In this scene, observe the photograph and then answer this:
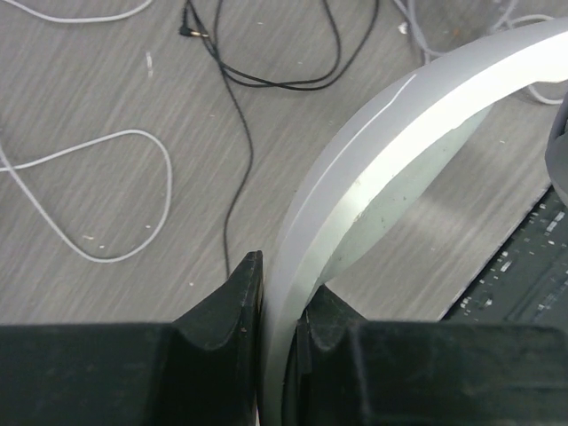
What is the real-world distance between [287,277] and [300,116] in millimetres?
293

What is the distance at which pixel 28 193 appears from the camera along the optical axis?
1.302 ft

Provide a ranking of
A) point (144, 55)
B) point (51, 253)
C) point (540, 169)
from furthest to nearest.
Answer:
point (51, 253), point (144, 55), point (540, 169)

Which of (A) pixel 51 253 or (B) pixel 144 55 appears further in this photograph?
(A) pixel 51 253

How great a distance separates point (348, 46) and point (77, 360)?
37.0cm

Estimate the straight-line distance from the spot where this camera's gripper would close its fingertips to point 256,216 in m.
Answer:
0.230

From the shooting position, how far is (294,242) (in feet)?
0.306

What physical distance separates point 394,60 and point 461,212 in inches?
6.02

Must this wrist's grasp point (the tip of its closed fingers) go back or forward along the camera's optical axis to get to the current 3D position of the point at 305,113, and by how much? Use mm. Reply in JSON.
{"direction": "forward", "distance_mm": 213}

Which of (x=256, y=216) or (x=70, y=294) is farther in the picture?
(x=70, y=294)

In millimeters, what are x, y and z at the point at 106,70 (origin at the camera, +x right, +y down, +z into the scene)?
(-176, -141, 377)

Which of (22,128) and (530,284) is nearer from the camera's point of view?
(530,284)

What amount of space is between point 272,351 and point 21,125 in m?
0.420

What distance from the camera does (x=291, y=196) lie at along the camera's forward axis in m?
0.371

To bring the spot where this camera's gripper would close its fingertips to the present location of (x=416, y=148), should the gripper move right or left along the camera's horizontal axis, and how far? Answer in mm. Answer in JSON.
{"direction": "right", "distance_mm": 31}

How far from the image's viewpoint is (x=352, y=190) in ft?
0.274

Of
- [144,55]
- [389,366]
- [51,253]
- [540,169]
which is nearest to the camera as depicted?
[389,366]

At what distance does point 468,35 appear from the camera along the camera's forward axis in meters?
0.341

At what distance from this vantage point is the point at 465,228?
0.359 metres

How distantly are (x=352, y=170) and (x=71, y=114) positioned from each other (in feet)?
1.274

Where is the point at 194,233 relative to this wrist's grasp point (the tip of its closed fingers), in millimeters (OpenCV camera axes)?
(-86, 2, 236)

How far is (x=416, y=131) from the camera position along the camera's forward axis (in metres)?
0.080

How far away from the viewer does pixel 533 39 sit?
3.13 inches

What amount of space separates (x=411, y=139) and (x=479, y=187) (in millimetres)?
314

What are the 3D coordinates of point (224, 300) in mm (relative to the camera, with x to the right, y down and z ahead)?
(-15, 21, 94)

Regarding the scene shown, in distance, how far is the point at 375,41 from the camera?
350mm

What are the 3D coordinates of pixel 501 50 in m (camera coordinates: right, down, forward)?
(0.046, -0.034, 0.080)
